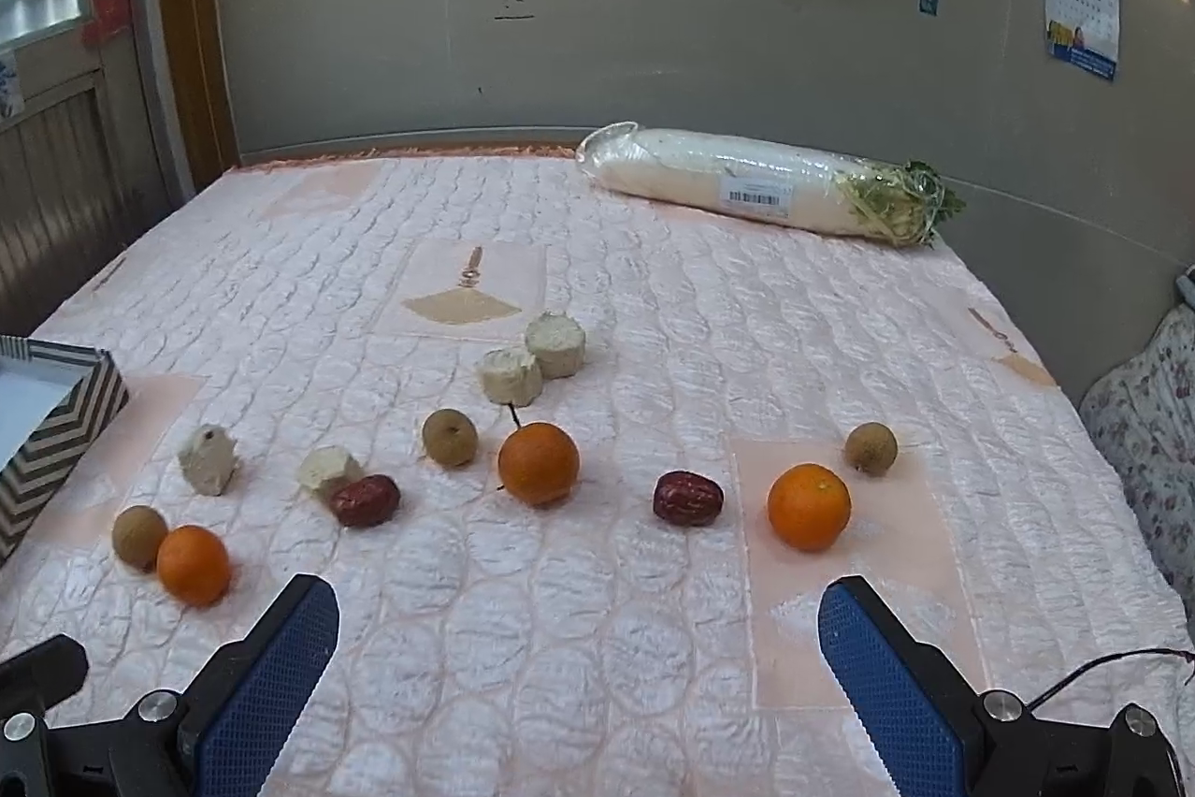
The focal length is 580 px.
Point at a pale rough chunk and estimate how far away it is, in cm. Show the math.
Position in the image: (510, 376)
Edges: (481, 383), (540, 372)
Span in the image = √((540 - 481)² + (383 - 372)²) = 60 px
Real span ≈ 3.0 cm
Distance from the camera = focal length × real span / span in the image = 580 × 3.0 / 60 = 29.0 cm
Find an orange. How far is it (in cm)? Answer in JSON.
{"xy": [806, 499], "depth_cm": 21.0}
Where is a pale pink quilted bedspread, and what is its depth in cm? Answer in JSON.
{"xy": [530, 760], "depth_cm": 16.0}
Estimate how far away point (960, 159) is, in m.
0.64
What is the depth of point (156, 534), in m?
0.20
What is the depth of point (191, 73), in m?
0.62
